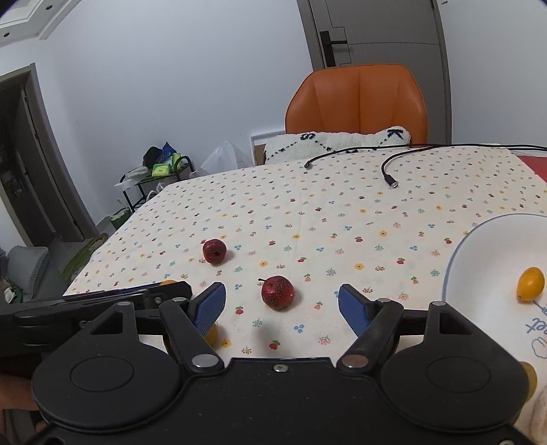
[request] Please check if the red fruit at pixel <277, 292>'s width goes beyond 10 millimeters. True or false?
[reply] True.
